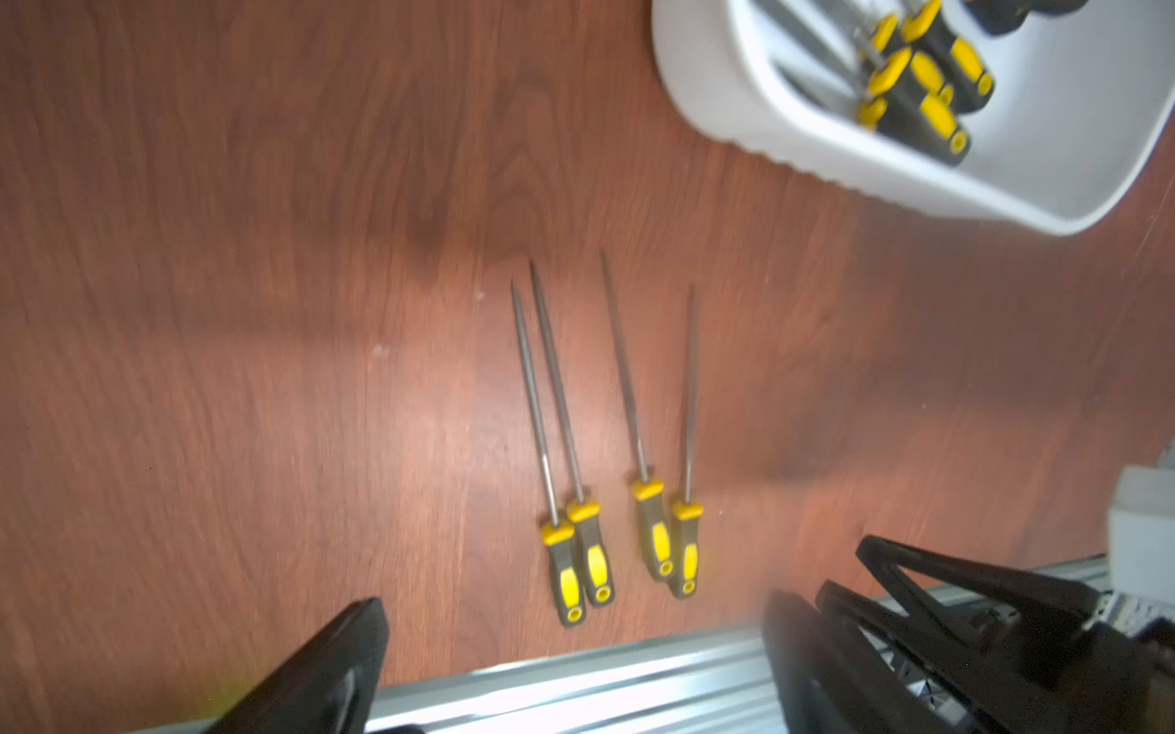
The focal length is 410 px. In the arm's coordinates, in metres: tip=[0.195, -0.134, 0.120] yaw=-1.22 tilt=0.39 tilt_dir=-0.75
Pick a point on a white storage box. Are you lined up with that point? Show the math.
White storage box: at (1018, 181)
Spot straight below the gripper: (498, 421)
Gap right in the picture ~ 0.275 m
Gap up in the picture ~ 0.104 m
Picture right, in the arm's axes = (cos(yaw), sin(yaw)) = (cos(-1.22), sin(-1.22)) = (0.344, -0.939)
Picture up, in the arm's axes = (-sin(yaw), cos(yaw)) = (0.939, 0.344)
Move = gap right * picture right + gap up * picture up = 0.275 * (0.344, -0.939) + 0.104 * (0.939, 0.344) = (0.192, -0.222) m
Goal = tip + move = (0.195, -0.134) + (0.192, -0.222) = (0.387, -0.356) m
Length of the move = sqrt(0.192**2 + (-0.222)**2) = 0.294 m
Lined up (within 0.02 m)? 0.294 >= 0.02, so no
